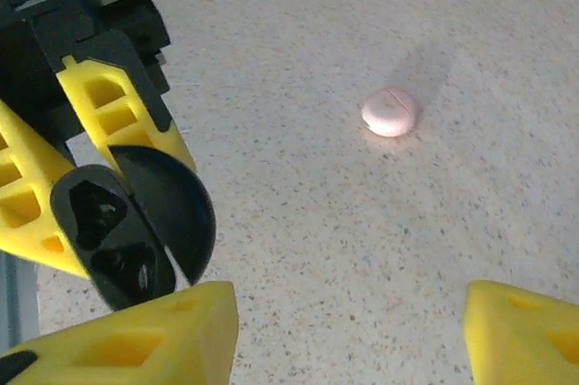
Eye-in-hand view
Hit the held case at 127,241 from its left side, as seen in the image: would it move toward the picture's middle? yes
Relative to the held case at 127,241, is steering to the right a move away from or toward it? away from
